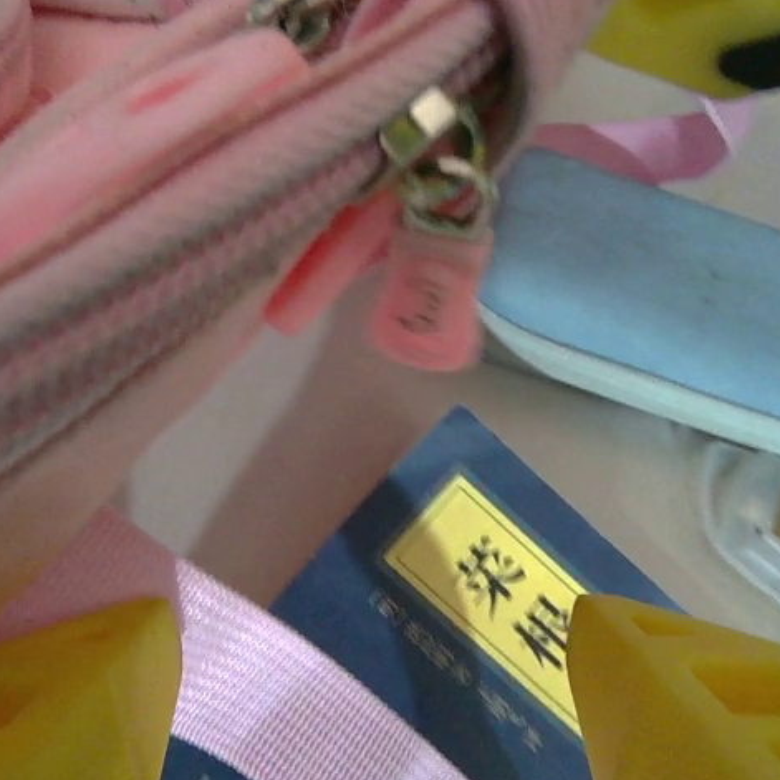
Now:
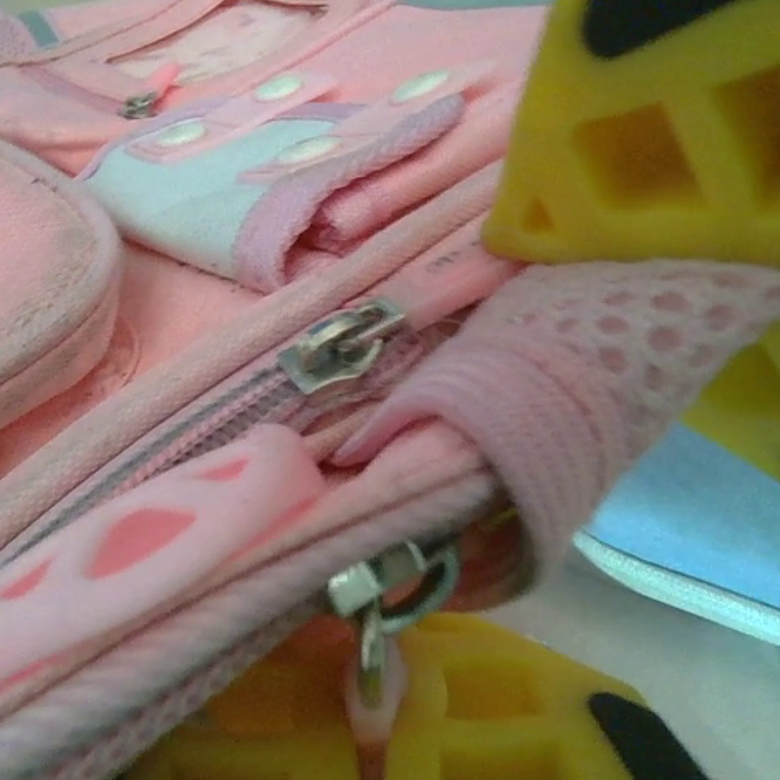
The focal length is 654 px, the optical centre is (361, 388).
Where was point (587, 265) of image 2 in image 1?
out of view
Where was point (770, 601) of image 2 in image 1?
[668, 377]
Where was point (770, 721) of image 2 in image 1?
[662, 490]
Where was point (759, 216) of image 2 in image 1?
out of view
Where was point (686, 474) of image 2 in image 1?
[597, 265]
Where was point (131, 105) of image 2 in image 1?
out of view
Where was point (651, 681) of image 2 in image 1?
[560, 461]
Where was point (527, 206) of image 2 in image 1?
out of view
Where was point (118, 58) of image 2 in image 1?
out of view
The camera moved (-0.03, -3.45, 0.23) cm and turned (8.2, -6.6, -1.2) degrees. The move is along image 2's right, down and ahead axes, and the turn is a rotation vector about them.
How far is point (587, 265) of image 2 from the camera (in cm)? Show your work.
Same point in image 1: out of view, so can't triangulate
Depth ≈ 6.1 cm
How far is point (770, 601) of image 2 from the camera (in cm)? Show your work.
Same point in image 1: (668, 377)
Lens distortion: small
Corrected for the turn = (668, 377) rotated by (-8.2, 6.6, 1.2) degrees = (768, 481)
Parallax in y = 481 − 601 = -120 px
Pixels from centre = 481 − 388 = 93 px
Depth = (focal length × move down − pixels from centre × move ahead) ÷ parallax = (654 × (-3.45) − 93 × 0.23) ÷ (-120) = (-2256.3 − 21.39) ÷ (-120) = -2277.69 ÷ (-120) = 19.0 cm
